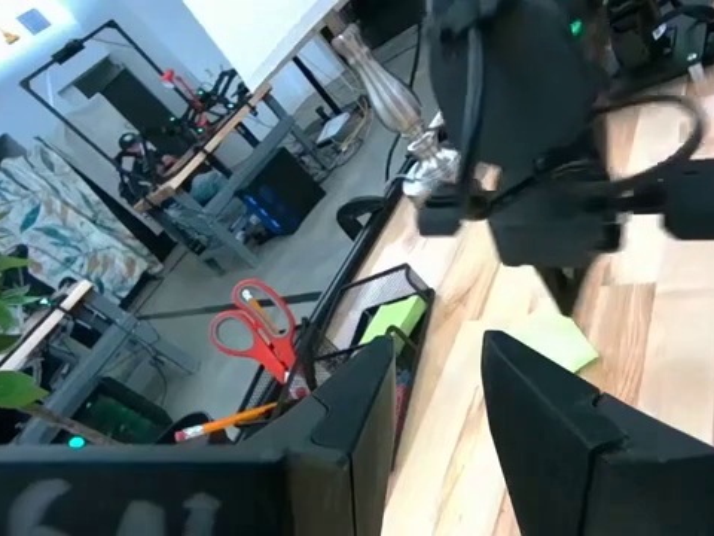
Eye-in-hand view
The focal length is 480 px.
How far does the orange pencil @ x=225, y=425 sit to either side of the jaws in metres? 0.158 m to the left.
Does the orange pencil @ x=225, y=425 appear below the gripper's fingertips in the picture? Yes.
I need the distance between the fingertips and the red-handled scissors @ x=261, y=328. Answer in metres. 0.370 m.
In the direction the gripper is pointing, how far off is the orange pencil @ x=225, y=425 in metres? 0.240 m.
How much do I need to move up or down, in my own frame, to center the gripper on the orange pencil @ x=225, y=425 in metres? 0.204 m down.
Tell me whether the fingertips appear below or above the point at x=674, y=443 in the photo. Above.
